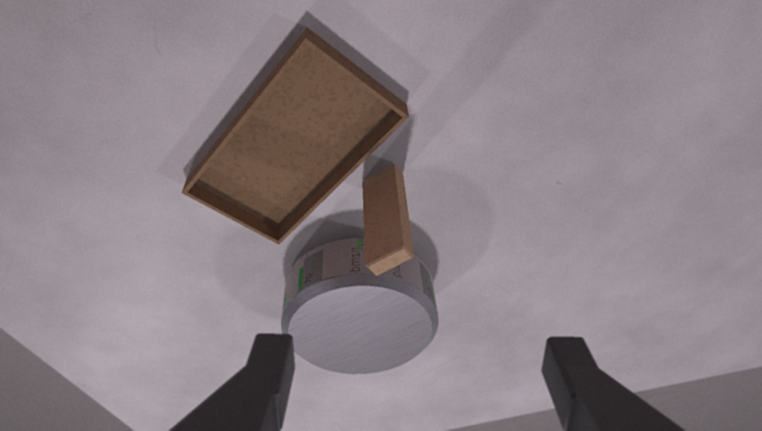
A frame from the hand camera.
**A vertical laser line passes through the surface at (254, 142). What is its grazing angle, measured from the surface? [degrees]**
90

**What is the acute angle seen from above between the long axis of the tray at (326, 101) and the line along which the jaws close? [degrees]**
49

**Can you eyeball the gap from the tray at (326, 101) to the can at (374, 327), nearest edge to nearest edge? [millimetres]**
18

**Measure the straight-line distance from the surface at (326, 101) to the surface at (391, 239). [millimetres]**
66

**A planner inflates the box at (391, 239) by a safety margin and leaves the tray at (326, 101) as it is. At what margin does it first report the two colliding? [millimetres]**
12

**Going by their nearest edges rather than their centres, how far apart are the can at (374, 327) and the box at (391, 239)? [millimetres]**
28

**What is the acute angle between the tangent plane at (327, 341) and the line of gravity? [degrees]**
90

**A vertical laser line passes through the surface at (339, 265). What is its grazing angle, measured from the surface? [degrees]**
0

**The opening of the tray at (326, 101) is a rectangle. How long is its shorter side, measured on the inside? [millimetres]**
51

